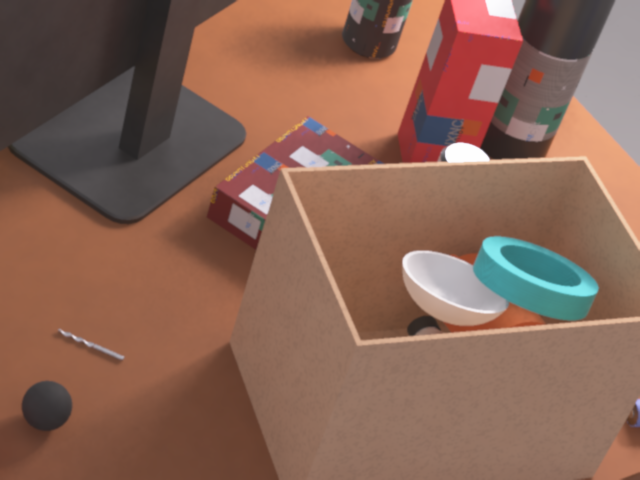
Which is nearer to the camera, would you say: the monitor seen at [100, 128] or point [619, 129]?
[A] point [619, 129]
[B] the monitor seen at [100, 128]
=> B
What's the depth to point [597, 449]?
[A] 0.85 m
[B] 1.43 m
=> B
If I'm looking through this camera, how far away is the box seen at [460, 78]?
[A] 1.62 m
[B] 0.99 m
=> A
